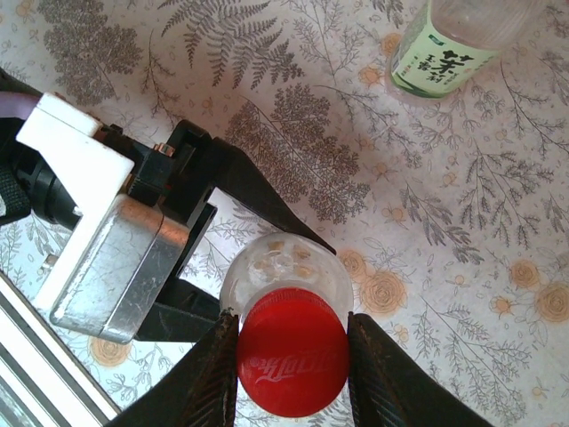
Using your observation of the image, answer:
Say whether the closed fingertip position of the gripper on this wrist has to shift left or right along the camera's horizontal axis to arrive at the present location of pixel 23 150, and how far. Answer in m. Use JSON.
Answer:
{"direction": "left", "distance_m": 0.117}

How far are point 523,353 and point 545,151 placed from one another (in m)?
0.201

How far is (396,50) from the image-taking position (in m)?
0.300

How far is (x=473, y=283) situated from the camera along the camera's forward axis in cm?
33.6

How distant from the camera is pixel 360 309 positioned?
1.095 feet

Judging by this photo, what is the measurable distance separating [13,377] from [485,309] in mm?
456

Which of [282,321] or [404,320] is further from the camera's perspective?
[404,320]

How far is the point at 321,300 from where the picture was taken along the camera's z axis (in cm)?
9.7

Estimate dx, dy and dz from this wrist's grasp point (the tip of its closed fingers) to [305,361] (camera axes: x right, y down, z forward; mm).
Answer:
(3, 5, -7)

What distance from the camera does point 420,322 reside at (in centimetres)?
33.4

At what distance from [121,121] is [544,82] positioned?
0.423 m

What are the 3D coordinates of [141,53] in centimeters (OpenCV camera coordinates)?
(-14.2, -16.0, 33.8)

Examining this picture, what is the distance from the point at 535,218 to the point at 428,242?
0.111 meters

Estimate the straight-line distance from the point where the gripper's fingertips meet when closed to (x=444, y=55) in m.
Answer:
0.234

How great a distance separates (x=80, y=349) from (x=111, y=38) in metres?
0.303

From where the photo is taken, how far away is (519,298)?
33.7 cm

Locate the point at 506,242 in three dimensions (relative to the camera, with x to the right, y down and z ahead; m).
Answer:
(0.217, 0.025, 0.338)

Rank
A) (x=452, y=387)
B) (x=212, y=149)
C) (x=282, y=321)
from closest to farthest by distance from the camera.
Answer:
1. (x=282, y=321)
2. (x=212, y=149)
3. (x=452, y=387)

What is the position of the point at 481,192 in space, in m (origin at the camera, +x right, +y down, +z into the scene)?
(0.193, -0.024, 0.339)

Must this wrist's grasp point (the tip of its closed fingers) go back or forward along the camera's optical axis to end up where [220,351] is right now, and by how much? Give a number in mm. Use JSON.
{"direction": "back", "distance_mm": 23}

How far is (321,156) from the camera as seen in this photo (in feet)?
1.108

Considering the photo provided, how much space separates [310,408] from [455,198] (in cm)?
30.5

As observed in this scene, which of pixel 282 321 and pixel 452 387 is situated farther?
pixel 452 387

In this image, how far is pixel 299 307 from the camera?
0.303 ft

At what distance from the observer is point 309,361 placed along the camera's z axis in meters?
0.089

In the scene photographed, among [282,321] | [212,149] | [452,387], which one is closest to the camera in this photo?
[282,321]

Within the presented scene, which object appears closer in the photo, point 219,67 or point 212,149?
point 212,149
